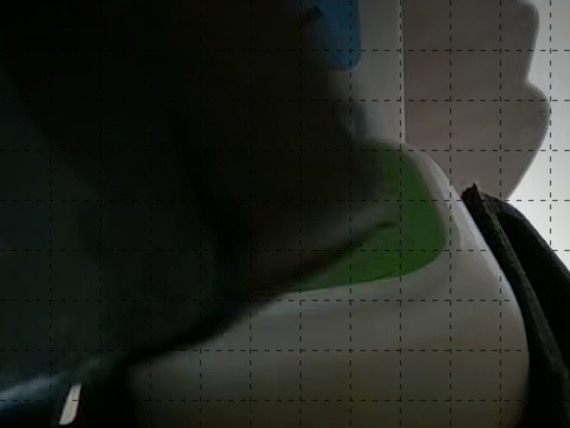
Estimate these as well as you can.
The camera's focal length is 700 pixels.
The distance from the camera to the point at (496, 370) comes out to 8 centimeters.
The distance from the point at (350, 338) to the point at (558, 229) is 14 centimeters.
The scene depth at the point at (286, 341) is 8 centimeters.
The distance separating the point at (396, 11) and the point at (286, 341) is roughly 12 centimeters.
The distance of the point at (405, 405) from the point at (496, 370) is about 1 centimeter.
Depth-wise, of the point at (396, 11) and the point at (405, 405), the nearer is the point at (405, 405).
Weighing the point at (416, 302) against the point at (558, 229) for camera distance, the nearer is the point at (416, 302).
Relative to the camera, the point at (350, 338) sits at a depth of 8 centimeters.
